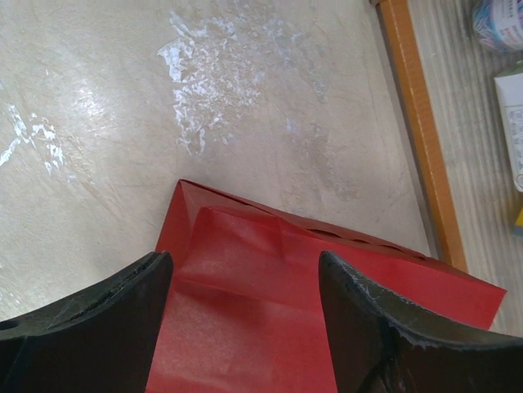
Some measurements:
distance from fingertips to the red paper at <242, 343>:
6.6 cm
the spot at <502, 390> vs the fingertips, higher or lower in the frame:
lower
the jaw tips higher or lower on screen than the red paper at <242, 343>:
higher
